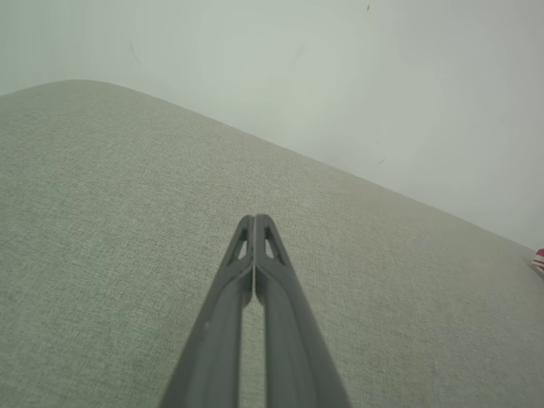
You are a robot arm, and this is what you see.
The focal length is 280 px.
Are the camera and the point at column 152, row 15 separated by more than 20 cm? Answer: yes
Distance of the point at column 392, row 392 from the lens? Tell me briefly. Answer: That's 18.6 cm.
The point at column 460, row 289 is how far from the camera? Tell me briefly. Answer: About 30.5 cm from the camera.
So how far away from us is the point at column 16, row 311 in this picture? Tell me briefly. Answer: Somewhere near 13.6 cm.
